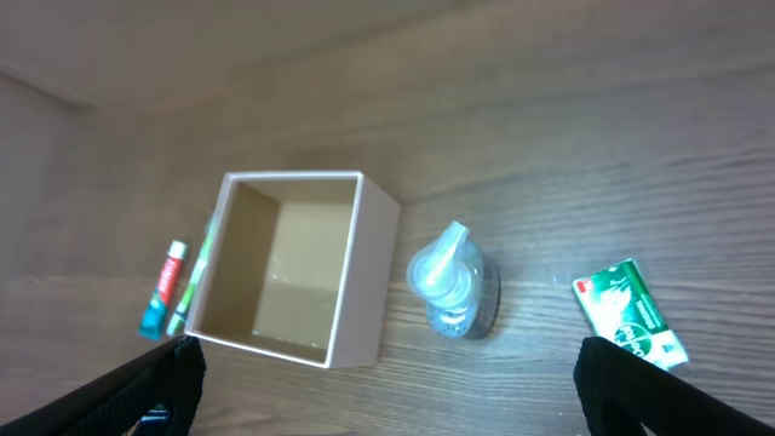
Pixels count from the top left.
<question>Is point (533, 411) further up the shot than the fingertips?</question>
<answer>No.</answer>
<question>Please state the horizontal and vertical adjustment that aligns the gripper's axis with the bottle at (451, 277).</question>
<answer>4.6 cm to the right and 8.2 cm down.</answer>
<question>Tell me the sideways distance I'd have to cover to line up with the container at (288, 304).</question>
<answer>12.3 cm to the left.</answer>
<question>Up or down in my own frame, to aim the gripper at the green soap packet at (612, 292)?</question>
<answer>Down.</answer>
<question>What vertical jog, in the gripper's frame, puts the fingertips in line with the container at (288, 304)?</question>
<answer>23.7 cm down.</answer>
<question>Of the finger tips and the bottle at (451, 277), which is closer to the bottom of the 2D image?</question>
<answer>The finger tips.</answer>
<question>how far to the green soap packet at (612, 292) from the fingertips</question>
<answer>31.1 cm.</answer>
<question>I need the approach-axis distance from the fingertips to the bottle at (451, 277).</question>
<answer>16.1 cm.</answer>
